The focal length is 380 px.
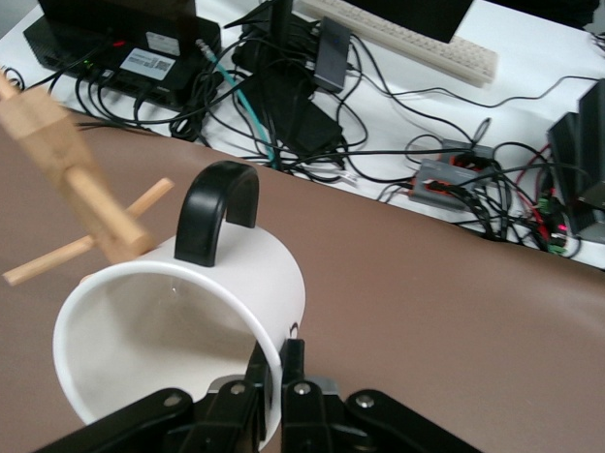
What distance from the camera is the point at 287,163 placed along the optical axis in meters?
0.607

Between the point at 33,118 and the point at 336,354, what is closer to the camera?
the point at 33,118

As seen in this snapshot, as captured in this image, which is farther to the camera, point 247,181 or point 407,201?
point 407,201

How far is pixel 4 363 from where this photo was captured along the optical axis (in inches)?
16.46

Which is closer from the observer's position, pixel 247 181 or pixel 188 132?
pixel 247 181

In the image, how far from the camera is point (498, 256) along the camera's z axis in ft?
1.930

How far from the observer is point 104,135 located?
58.2 centimetres

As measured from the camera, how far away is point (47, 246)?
0.489m

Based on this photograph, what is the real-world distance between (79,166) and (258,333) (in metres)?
0.131

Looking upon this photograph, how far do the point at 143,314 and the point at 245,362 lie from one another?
2.38 inches

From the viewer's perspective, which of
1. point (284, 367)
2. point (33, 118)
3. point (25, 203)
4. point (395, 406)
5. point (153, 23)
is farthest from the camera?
point (153, 23)

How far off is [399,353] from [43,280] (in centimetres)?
46.6

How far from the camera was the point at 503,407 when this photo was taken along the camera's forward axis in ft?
1.567

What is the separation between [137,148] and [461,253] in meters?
0.528

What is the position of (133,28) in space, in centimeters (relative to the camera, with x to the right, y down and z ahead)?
(-26.6, -31.2, 59.1)

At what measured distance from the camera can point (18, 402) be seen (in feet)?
1.322

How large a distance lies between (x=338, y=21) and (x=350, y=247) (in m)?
0.509

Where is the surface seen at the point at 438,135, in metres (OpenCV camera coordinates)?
(0.255, -0.172, 0.704)

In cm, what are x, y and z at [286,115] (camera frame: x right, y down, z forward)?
(-2.6, -18.1, 61.5)

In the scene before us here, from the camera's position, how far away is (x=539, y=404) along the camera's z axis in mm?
487

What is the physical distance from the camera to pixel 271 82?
25.26 inches

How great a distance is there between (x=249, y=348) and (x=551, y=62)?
1.005 metres

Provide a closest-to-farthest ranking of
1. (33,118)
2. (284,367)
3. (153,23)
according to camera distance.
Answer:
(284,367)
(33,118)
(153,23)
